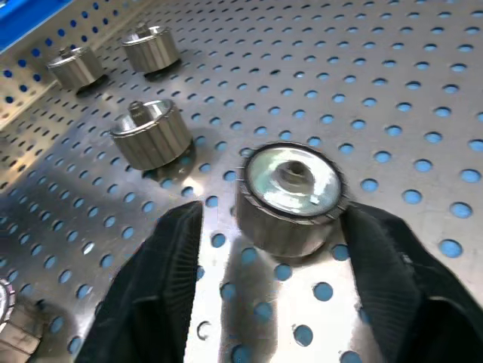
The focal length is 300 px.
### What's the grasp width for the silver ribbed metal roller at (152, 136), in millimetres?
38 mm

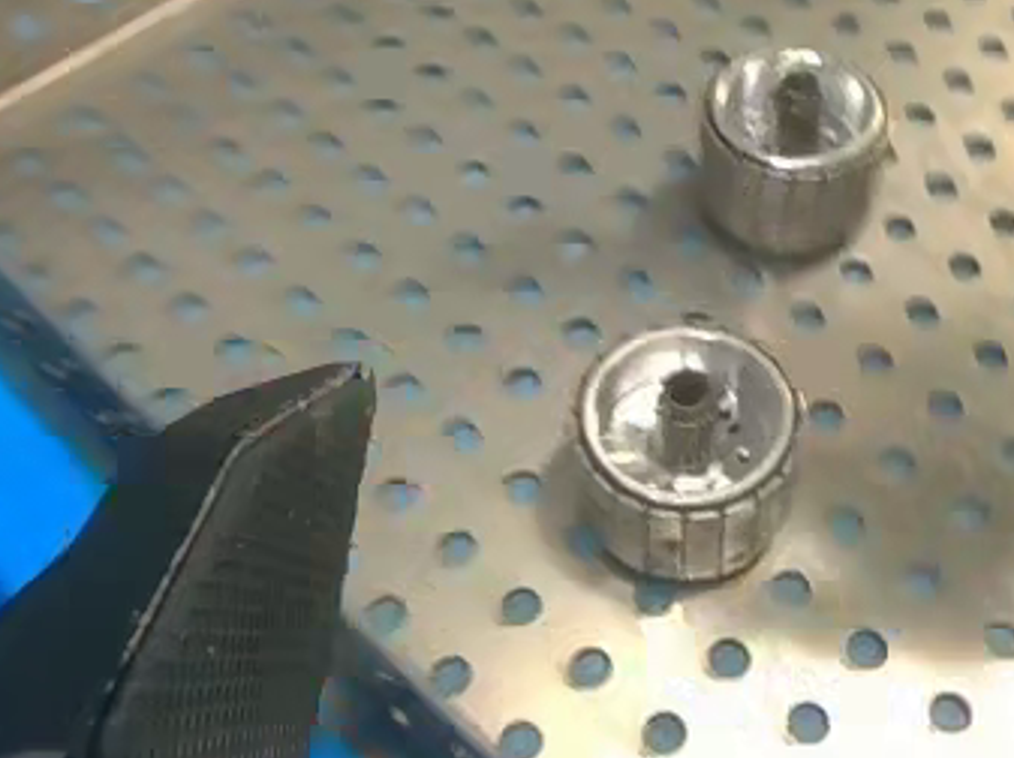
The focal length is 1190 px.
### What's the grasp width for the ribbed silver metal roller at (684, 413), in millimetres?
32 mm

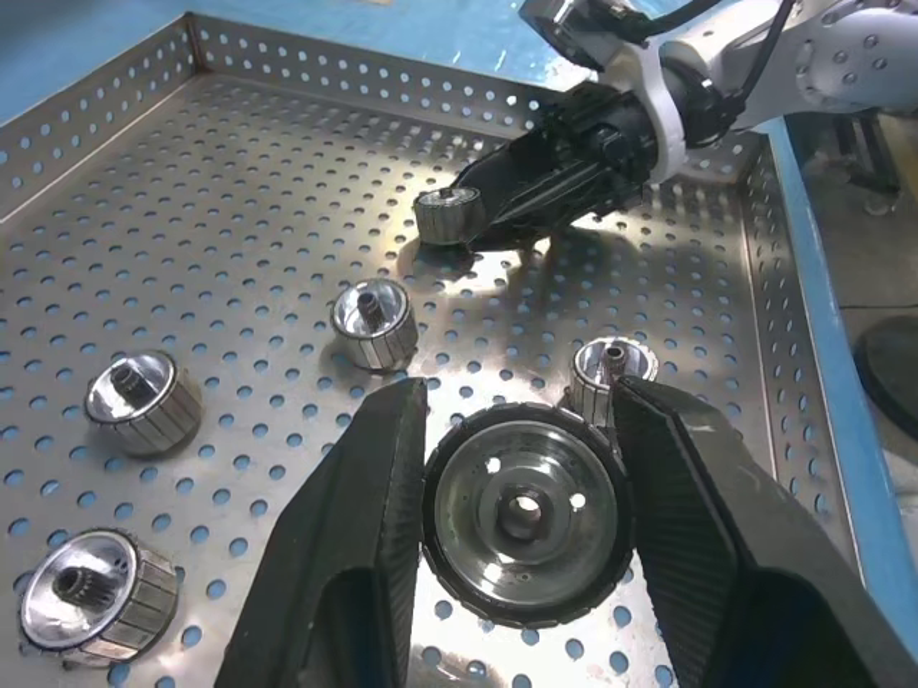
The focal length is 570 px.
### What's the grasp width for the ribbed silver-grey metal roller at (448, 214), in millimetres?
35 mm

